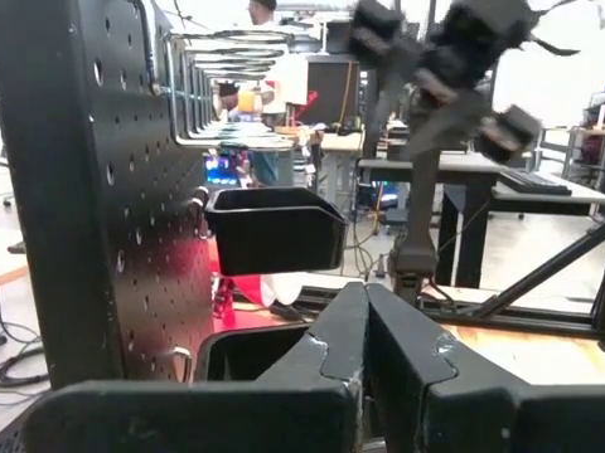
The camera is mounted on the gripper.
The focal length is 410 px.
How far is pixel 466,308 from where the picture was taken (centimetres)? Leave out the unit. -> 79.5
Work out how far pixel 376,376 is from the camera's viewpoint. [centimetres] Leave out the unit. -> 9.2
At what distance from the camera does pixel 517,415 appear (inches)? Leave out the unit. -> 1.4
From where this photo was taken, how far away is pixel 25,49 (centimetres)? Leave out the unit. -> 15.2
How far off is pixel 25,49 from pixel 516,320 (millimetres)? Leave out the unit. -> 835
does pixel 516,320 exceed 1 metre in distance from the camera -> No
